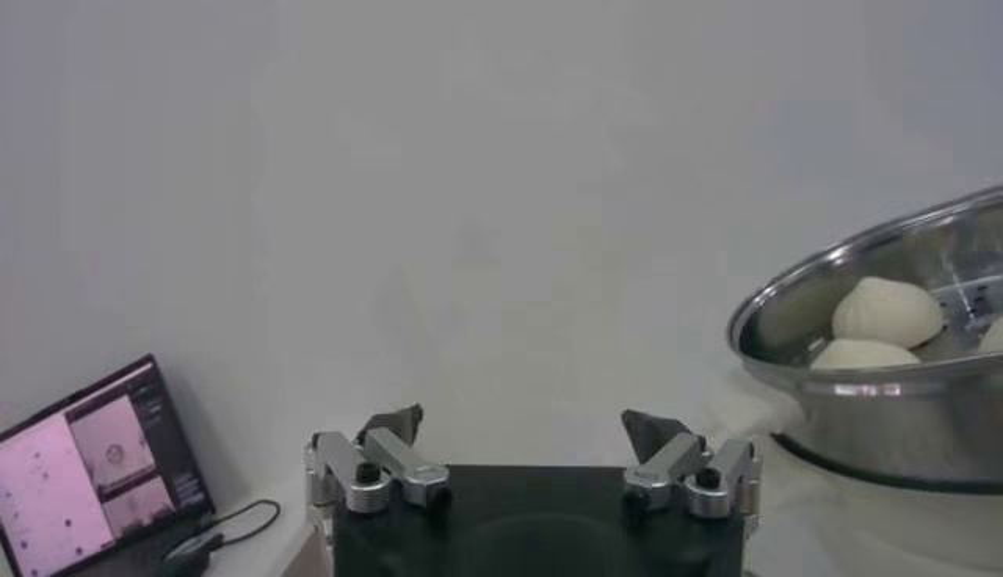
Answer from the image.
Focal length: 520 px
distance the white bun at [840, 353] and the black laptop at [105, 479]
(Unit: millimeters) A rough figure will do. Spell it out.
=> Nine hundred sixty-six millimetres
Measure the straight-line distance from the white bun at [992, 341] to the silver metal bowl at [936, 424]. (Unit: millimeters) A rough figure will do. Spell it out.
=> One hundred sixty-one millimetres
